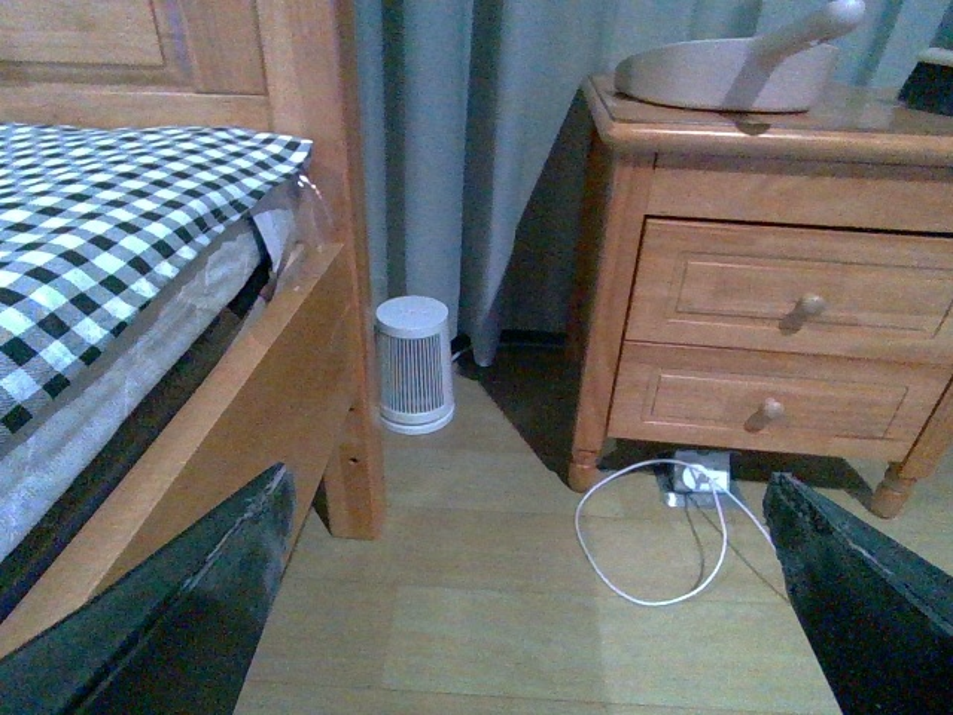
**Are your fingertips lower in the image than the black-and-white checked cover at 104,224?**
Yes.

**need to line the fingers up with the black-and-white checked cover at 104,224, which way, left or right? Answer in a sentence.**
The black-and-white checked cover at 104,224 lies to the gripper's left.

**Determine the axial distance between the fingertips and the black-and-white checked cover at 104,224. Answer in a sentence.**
The along-axis distance from the fingertips to the black-and-white checked cover at 104,224 works out to 20.4 centimetres.

